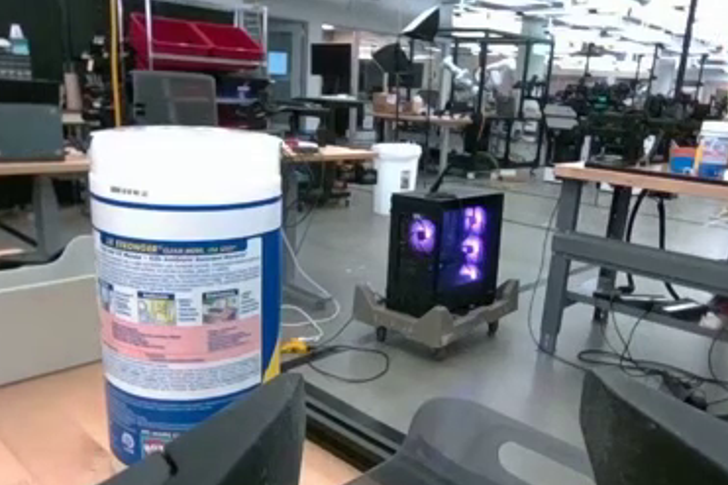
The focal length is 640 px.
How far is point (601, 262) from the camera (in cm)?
243.1
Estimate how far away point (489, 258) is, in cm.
308.6
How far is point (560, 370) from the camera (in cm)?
272.9
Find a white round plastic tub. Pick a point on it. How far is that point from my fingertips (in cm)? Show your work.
Where the fingertips would meet: pixel (439, 394), depth: about 10.9 cm
White round plastic tub: pixel (185, 291), depth: about 35.4 cm
Forward = object depth - fingertip depth = 35.4 - 10.9 = 24.5 cm
Right of the fingertips: about -11.8 cm
Down from the fingertips: about -1.6 cm
Distance = sqrt(forward^2 + right^2 + down^2) = sqrt(24.5^2 + (-11.8)^2 + (-1.6)^2) = 27.2 cm
